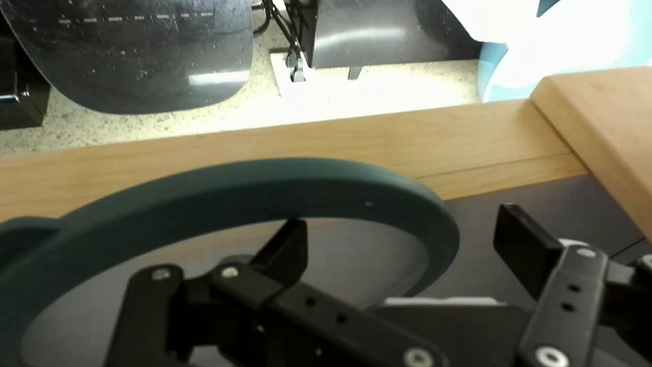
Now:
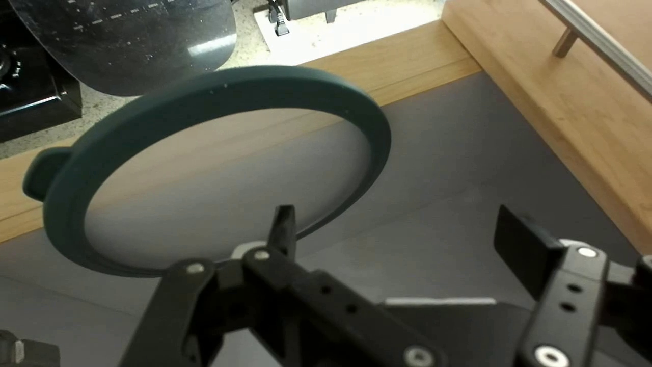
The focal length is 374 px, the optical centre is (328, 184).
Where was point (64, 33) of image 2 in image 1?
[45, 25]
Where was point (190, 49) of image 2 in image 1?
[193, 75]
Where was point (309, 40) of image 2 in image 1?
[327, 93]
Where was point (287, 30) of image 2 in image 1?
[303, 78]
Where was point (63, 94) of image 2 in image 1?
[24, 94]
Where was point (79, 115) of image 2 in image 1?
[39, 123]
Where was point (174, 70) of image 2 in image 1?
[170, 94]
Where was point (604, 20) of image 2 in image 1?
out of view
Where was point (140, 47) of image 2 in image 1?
[135, 61]
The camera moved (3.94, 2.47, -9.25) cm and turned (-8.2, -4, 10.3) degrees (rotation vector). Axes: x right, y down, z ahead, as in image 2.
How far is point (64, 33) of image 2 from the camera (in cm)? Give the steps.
Same point in image 1: (45, 25)
Lens distortion: small
Corrected for the turn = (45, 25) rotated by (8.2, 4, -10.3) degrees = (40, 21)
Disparity in x = 40 - 64 = -24 px
Pixels from centre = 40 - 328 = -288 px
Depth = (focal length * move right - pixels from centre * move ahead) / disparity = (374 * 3.94 - (-288) * (-9.25)) / (-24) = (1473.56 - 2664) / (-24) = -1190.44 / (-24) = 49.6 cm
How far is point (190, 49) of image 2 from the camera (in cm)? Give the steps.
Same point in image 1: (193, 75)
Lens distortion: small
Corrected for the turn = (193, 75) rotated by (8.2, 4, -10.3) degrees = (194, 43)
Disparity in y = 43 - 49 = -6 px, too small to triangulate
Estimated depth: about 57.8 cm
